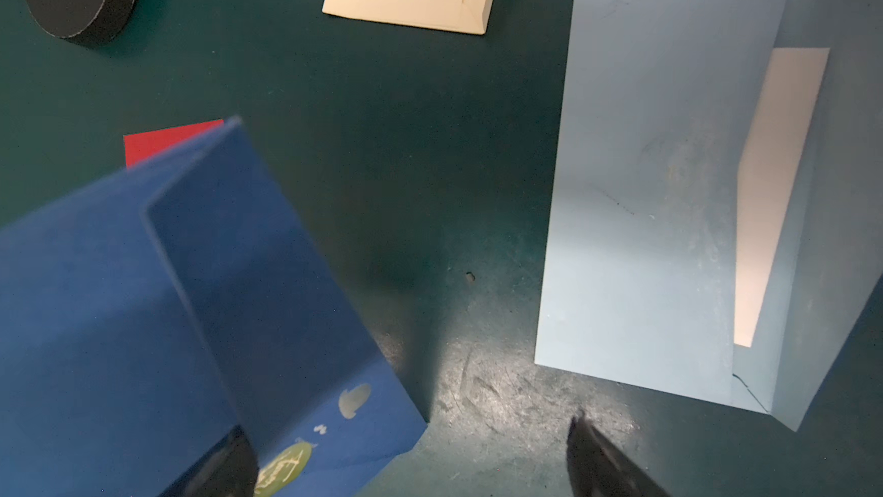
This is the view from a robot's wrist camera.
Nudge the light blue envelope seen at (647, 191) a little leftward in the picture: are the gold seal seen at (286, 471) and the light blue envelope seen at (647, 191) then closer together or further apart? closer together
If I drag the light blue envelope seen at (647, 191) straight away from the gold seal seen at (286, 471), which way does it move in the image, left or right? right
